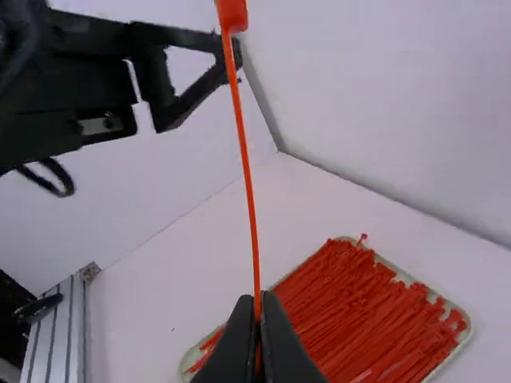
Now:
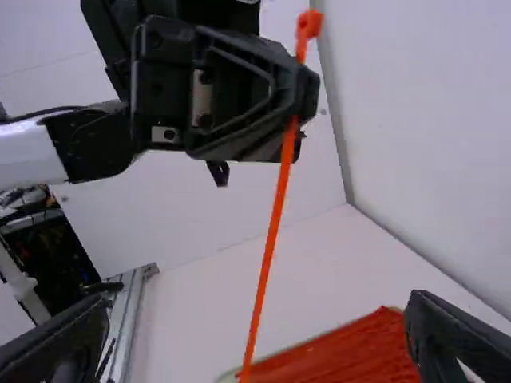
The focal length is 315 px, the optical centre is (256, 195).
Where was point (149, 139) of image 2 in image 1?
moved
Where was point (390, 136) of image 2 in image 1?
[302, 70]
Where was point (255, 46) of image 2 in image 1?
moved
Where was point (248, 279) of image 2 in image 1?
[196, 251]
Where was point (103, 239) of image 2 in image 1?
[23, 253]
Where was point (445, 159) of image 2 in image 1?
[357, 81]
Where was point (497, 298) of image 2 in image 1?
[427, 203]
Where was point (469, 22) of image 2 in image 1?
out of view
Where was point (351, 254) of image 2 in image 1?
[292, 200]
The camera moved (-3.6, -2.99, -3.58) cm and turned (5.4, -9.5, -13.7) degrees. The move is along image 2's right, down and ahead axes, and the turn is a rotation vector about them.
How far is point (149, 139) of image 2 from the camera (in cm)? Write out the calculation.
Same point in image 1: it moved, so can't triangulate
Depth by eye ≈ 17.1 cm
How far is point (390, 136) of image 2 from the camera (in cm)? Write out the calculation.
Same point in image 1: (302, 70)
Lens distortion: small
Corrected for the turn = (302, 70) rotated by (-5.4, 9.5, 13.7) degrees = (380, 119)
Parallax in y = 119 − 136 = -17 px
Pixels from centre = 119 − 195 = -76 px
Depth = (focal length × move down − pixels from centre × move ahead) / parallax = (315 × (-2.99) − (-76) × (-3.58)) / (-17) = (-941.85 − 272.08) / (-17) = -1213.93 / (-17) = 71.4 cm
